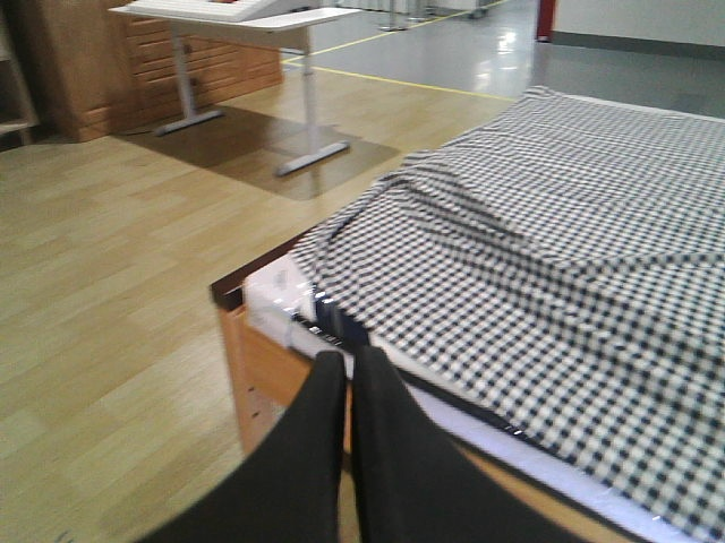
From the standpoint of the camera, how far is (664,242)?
3.261 ft

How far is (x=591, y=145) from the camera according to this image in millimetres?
1440

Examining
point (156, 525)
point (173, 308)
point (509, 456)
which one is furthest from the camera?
point (173, 308)

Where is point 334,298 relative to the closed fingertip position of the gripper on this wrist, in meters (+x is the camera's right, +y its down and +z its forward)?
(-0.027, 0.051, 0.771)

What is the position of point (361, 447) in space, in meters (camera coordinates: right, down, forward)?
(0.002, 0.034, 0.096)

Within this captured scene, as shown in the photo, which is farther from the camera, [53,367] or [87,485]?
[53,367]

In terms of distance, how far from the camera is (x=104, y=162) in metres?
2.857

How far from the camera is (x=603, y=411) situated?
676 mm

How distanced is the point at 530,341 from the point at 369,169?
1.959 m

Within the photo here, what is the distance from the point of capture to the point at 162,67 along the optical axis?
10.914 ft

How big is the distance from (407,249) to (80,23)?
8.786ft

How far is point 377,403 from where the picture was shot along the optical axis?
3.59 inches

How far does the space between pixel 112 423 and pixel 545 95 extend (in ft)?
5.156

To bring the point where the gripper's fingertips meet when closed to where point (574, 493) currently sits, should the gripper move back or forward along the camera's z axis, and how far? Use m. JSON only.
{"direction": "forward", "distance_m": 0.525}

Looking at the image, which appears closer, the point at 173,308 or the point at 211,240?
the point at 173,308

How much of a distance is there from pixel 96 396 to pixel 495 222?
1.074 m

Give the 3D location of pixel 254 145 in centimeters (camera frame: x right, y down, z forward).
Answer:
(-52.4, -55.3, 300.8)

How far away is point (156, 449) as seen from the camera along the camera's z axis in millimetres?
1267

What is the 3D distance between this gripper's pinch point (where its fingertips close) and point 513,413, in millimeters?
627

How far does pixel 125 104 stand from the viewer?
3.226 m

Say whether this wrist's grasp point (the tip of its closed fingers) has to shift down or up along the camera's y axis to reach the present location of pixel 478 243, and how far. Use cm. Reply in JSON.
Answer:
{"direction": "up", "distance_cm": 3.7}

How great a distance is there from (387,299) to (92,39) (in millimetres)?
2799

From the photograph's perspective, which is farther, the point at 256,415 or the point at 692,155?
the point at 692,155

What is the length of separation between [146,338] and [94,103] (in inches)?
78.91

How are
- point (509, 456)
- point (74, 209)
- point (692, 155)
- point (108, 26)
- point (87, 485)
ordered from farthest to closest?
1. point (108, 26)
2. point (74, 209)
3. point (692, 155)
4. point (87, 485)
5. point (509, 456)

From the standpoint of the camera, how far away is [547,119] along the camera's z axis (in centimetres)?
163.2

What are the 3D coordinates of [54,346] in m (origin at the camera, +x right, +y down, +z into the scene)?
(-0.844, 0.283, 1.598)
